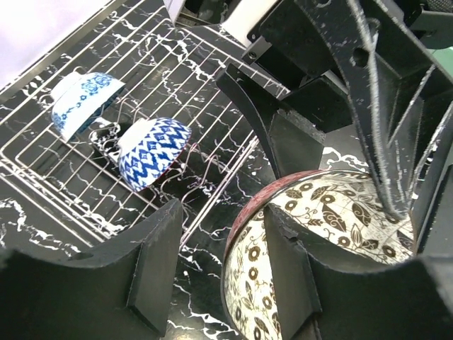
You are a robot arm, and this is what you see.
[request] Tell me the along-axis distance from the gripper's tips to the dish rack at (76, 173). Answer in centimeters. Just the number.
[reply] 19.7
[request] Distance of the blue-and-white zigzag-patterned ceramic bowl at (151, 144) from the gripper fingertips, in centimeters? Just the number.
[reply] 20.8
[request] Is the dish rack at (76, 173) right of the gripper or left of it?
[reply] left
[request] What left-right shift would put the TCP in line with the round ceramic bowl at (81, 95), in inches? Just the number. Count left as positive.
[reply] +7.2
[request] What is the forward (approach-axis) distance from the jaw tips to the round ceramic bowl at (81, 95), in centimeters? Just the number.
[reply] 21.1
